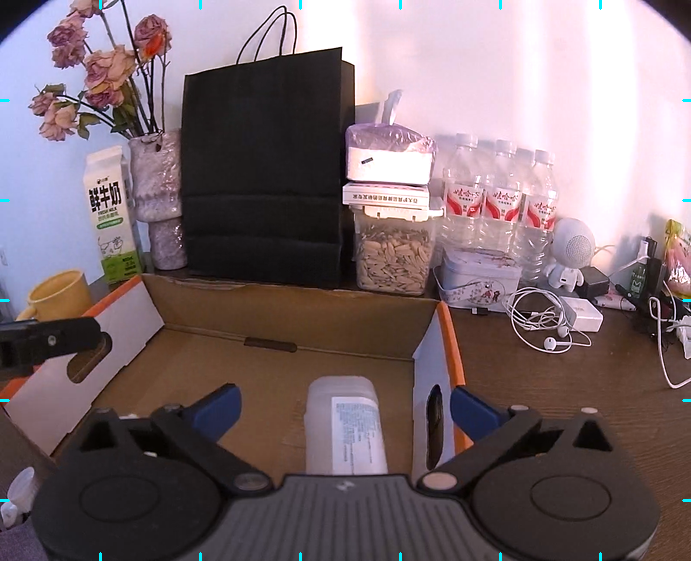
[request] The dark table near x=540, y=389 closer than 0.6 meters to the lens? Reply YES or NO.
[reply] YES
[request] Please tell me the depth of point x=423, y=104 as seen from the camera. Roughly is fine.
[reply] around 0.41 meters
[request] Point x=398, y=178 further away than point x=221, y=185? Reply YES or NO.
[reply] NO
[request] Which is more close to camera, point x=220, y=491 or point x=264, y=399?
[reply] point x=220, y=491
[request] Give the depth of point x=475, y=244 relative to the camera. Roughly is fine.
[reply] around 0.45 meters
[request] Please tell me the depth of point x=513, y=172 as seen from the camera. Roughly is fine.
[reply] around 0.41 meters
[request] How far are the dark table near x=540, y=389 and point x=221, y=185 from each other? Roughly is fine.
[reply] around 0.48 meters
